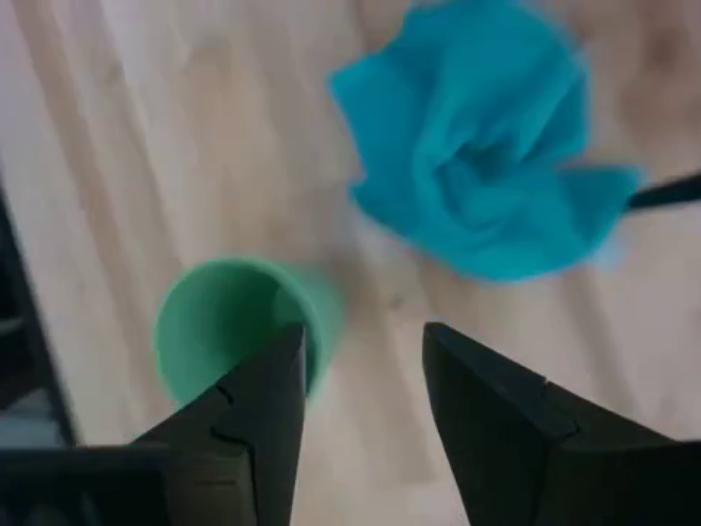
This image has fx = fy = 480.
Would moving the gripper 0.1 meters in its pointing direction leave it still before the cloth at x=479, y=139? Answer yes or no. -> Yes
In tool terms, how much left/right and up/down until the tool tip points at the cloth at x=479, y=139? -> Right 0.074 meters; up 0.025 meters
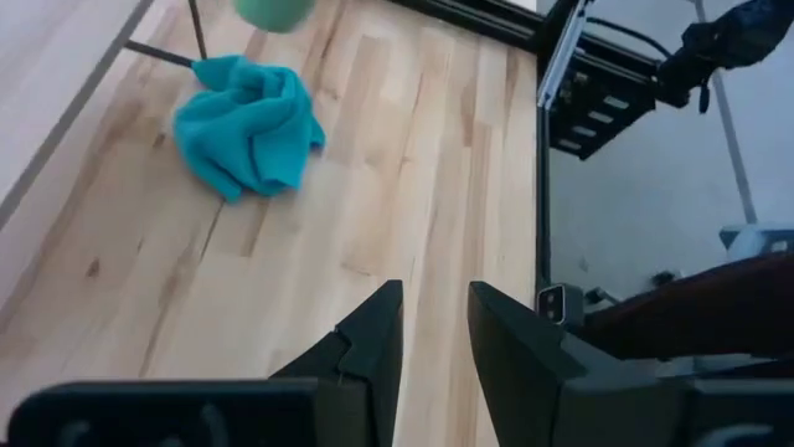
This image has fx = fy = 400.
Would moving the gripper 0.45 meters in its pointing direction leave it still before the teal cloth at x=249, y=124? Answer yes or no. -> No
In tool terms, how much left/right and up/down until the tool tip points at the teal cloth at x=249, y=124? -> Left 0.161 meters; up 0.015 meters
